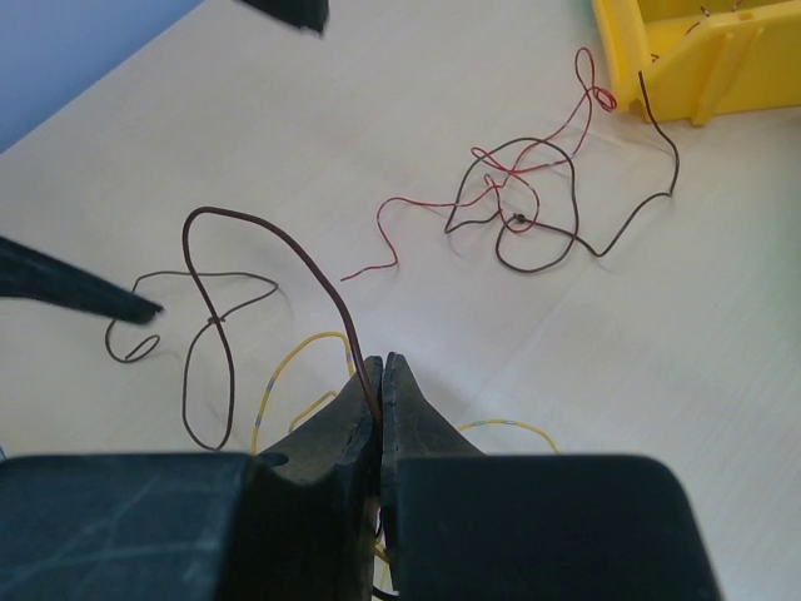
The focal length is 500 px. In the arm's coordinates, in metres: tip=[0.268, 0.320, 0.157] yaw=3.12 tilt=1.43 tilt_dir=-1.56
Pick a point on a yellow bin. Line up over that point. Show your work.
Yellow bin: pixel (721, 56)
Going straight down, the gripper lands at: (444, 469)
Gap right in the picture: about 0.177 m
Gap up in the picture: about 0.200 m
Picture right, in the arm's axes = (cos(yaw), sin(yaw)) = (cos(3.12), sin(3.12)) = (-1.000, 0.022)
Picture up, in the arm's axes = (-sin(yaw), cos(yaw)) = (-0.022, -1.000)
Move = gap right * picture right + gap up * picture up = 0.177 * (-1.000, 0.022) + 0.200 * (-0.022, -1.000) = (-0.181, -0.196) m
Goal = tip + move = (0.268, 0.320) + (-0.181, -0.196) = (0.087, 0.124) m
Distance to move = sqrt((-0.181)^2 + (-0.196)^2) = 0.267 m
Already lined up (within 0.02 m)? 0.267 >= 0.02, so no
